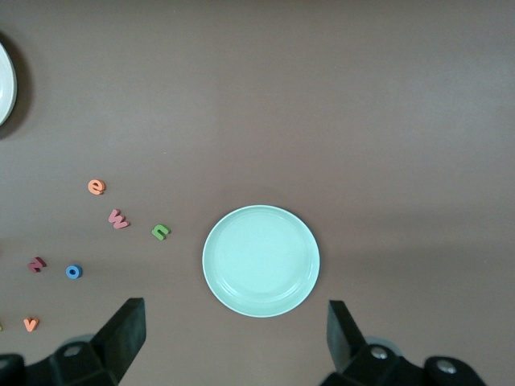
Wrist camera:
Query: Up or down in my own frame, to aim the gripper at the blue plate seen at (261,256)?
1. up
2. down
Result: 2. down
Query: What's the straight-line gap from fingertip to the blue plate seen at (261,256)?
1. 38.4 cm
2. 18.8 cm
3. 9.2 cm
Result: 1. 38.4 cm
